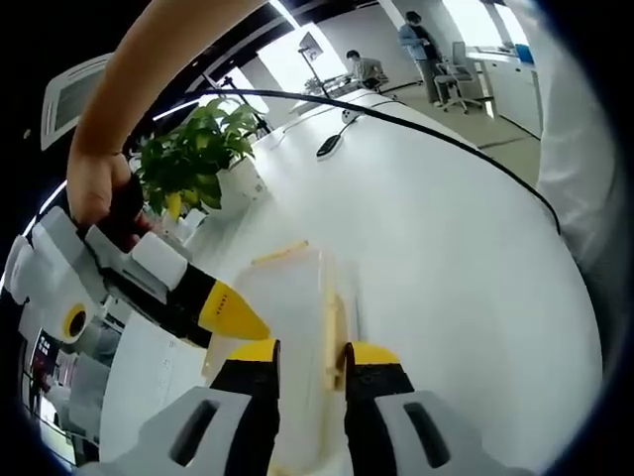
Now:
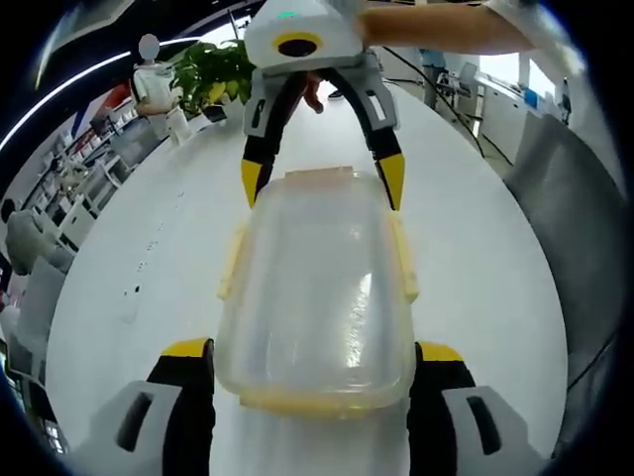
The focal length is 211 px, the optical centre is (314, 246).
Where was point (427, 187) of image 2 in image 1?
[452, 372]
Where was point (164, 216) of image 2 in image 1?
[165, 365]
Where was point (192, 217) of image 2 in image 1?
[183, 382]
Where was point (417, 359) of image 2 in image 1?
on the gripper
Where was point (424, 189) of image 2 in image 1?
[446, 379]
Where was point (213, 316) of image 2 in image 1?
out of view
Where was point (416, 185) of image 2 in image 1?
[433, 372]
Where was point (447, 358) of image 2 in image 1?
on the gripper
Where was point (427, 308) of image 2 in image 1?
out of view
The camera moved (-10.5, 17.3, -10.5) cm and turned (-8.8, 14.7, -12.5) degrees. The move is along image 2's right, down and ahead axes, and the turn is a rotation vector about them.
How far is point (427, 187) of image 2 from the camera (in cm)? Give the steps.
Match in image 1: (452, 372)
Lens distortion: too large to triangulate
Depth ≈ 25.2 cm
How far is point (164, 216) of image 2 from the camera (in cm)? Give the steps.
Match in image 1: (165, 365)
Lens distortion: too large to triangulate
Depth ≈ 32.3 cm
